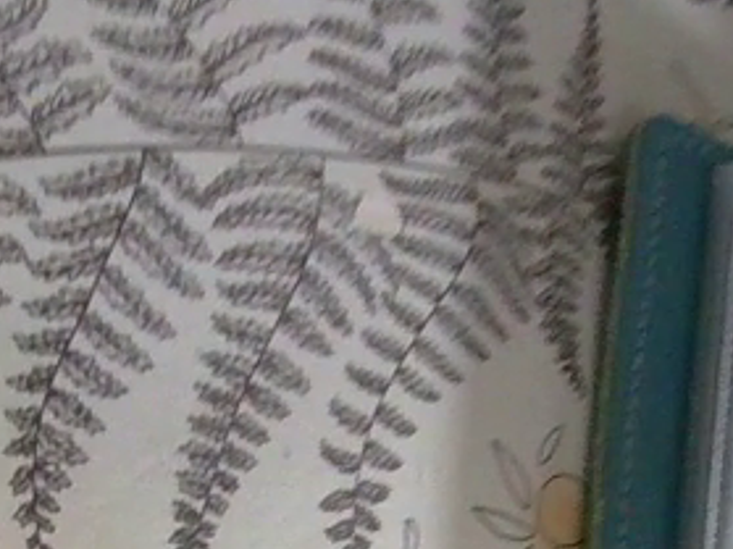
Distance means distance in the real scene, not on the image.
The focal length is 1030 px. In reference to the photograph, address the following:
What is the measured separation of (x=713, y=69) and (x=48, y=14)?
0.116 metres

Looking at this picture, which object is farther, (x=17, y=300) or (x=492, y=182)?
(x=492, y=182)

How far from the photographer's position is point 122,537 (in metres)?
0.105

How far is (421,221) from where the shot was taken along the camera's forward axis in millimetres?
138

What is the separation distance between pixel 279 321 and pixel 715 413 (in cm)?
6.5

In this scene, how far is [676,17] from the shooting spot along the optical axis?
178 millimetres

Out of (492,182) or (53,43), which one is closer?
(53,43)

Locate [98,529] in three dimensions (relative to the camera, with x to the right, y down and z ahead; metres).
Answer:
(-0.028, 0.027, 0.103)

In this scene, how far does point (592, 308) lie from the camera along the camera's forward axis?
15.5 cm

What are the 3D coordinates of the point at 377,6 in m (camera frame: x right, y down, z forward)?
(0.001, -0.035, 0.139)

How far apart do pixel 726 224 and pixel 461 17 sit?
1.93 inches

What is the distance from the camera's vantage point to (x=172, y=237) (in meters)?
0.115

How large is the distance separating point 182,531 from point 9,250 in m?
0.036

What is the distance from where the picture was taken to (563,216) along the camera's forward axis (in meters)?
0.154

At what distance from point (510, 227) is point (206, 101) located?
0.049 metres

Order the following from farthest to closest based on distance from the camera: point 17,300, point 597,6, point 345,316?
point 597,6 → point 345,316 → point 17,300

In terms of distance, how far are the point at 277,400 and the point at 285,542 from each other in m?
0.016

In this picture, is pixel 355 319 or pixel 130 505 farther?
pixel 355 319

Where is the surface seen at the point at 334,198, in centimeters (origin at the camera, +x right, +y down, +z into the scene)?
(-0.4, -0.9, 12.9)

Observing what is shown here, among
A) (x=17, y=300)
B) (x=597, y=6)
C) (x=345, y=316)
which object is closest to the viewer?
(x=17, y=300)

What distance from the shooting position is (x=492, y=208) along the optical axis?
0.146m

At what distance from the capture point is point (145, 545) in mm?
107

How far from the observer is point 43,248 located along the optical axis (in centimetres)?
10.5
